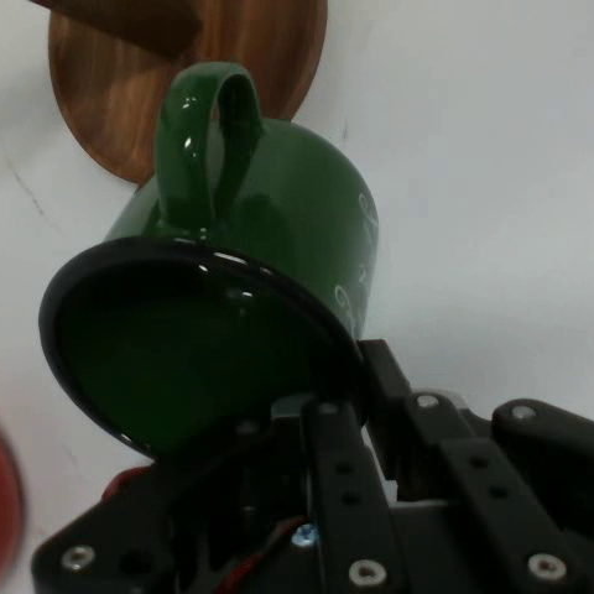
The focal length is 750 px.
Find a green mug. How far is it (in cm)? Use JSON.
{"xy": [239, 228], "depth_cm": 16.8}
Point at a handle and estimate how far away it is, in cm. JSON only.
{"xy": [187, 178], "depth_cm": 15.8}
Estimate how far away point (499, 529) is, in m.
0.10
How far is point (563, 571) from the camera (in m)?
0.09
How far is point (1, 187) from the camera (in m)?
0.42
